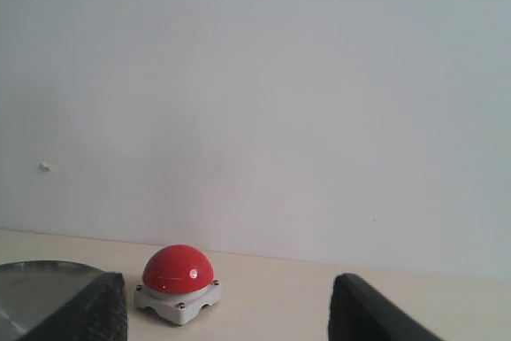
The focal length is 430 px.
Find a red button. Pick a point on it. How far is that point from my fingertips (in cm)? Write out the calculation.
Where the fingertips would meet: at (232, 306), depth ≈ 12.0 cm
Red button: at (179, 268), depth ≈ 52.7 cm
Ahead = object depth - fingertip depth = 52.7 - 12.0 = 40.7 cm
Right of the fingertips ≈ -5.8 cm
Down from the fingertips ≈ 6.9 cm
Total distance = √(ahead² + right² + down²) = √(40.7² + (-5.8)² + 6.9²) = 41.7 cm
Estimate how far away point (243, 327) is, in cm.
52.3
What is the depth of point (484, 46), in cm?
56.7
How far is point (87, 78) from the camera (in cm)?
68.5
